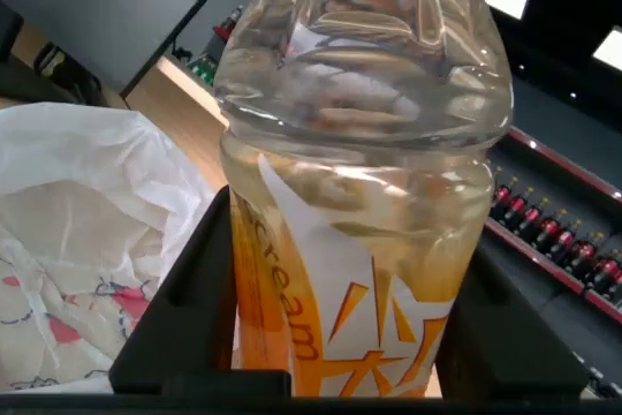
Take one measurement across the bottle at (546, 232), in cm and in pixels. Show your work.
True size ≈ 18.8 cm
Endpoints: (538, 249), (556, 212)
Size in pixels = √((556 - 538)² + (249 - 212)²) = 41 px
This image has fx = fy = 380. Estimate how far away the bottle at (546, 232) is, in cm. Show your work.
Depth = focal length · true size / size in pixels = 380 · 18.8 / 41 = 174.2 cm
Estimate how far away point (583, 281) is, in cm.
155.3
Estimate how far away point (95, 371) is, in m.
0.260
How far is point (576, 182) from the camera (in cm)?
158.3
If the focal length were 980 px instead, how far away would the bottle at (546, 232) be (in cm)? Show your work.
Depth = focal length · true size / size in pixels = 980 · 18.8 / 41 = 449.4 cm
